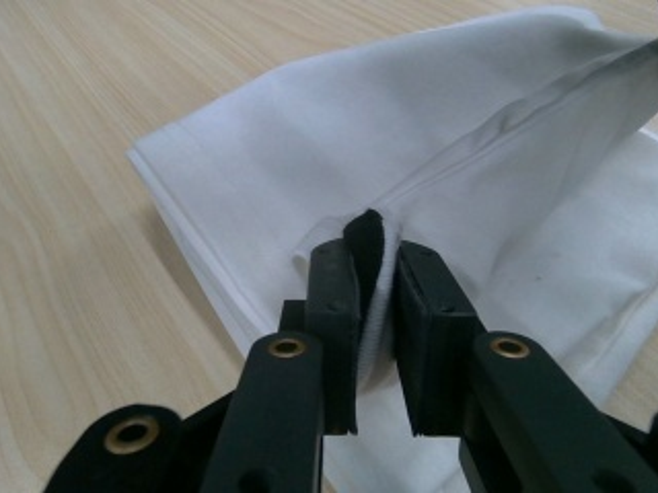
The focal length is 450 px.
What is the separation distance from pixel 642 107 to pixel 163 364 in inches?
7.39

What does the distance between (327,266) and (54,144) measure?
0.207 m

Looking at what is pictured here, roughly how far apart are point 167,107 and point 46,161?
66 millimetres

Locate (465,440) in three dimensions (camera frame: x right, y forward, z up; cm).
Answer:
(2.2, 7.2, -3.2)

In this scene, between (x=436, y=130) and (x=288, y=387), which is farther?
(x=436, y=130)

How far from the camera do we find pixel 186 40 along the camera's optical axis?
0.913ft

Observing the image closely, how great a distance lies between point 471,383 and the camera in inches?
2.72

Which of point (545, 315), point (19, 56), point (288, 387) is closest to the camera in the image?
point (288, 387)

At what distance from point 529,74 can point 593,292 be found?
7.8 cm

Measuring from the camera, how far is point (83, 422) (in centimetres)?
14.7

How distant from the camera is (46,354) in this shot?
163 millimetres

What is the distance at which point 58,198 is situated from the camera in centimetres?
20.9

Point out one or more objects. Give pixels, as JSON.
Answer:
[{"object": "cloth", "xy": [467, 155]}]

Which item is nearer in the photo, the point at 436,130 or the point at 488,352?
the point at 488,352

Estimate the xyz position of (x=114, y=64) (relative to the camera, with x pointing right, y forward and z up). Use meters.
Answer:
(-0.131, 0.271, 0.111)

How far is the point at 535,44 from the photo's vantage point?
0.161 metres

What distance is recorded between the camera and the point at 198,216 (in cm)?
16.1

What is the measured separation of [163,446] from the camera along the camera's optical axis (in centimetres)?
5.4
